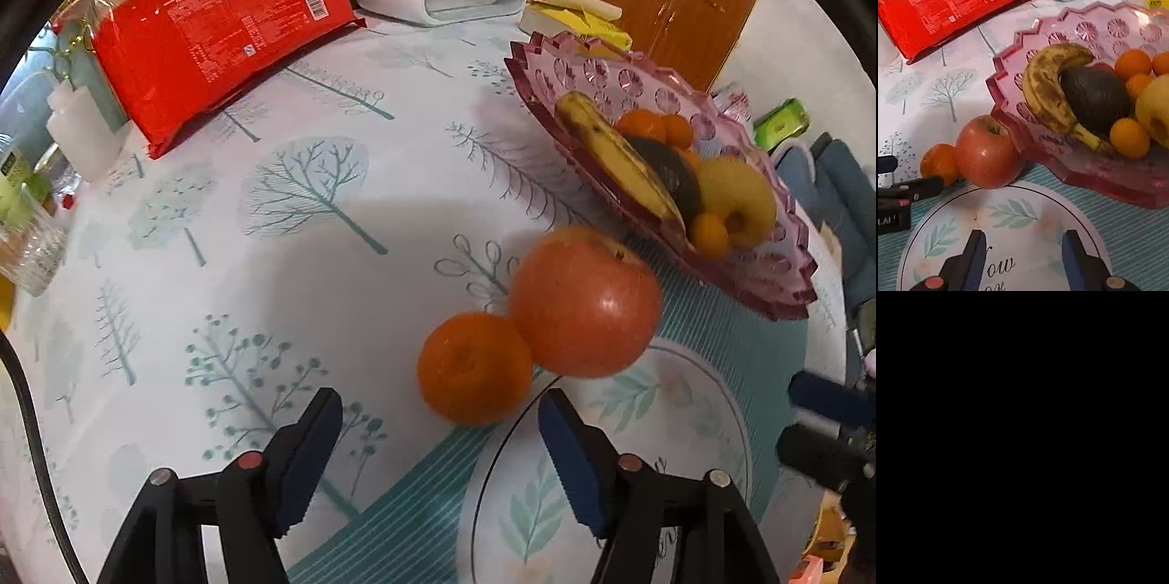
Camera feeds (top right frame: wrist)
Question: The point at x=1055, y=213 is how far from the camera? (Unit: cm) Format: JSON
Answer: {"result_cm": 20.1}

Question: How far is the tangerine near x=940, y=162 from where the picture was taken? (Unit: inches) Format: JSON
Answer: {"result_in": 8.7}

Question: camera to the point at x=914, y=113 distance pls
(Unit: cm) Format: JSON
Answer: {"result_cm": 33.8}

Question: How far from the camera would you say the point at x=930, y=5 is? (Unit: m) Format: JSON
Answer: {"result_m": 0.388}

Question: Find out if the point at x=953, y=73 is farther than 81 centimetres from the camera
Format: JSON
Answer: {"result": false}

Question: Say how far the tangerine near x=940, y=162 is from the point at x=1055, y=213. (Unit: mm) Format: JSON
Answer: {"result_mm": 118}

